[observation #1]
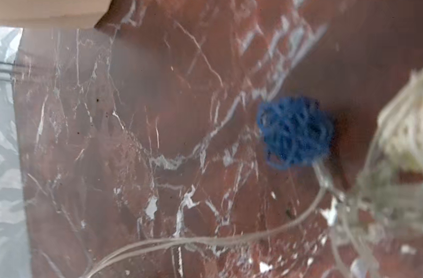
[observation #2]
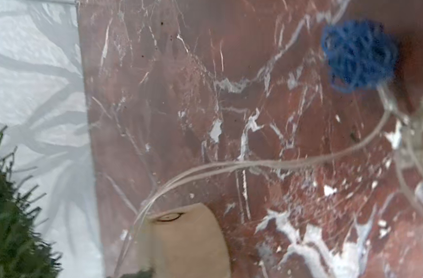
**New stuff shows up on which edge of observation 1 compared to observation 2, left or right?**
right

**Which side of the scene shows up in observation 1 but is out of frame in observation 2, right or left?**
right

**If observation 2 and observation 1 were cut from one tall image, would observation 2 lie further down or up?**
down

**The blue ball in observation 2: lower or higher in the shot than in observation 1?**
higher

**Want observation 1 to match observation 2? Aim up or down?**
down

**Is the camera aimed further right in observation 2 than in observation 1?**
no

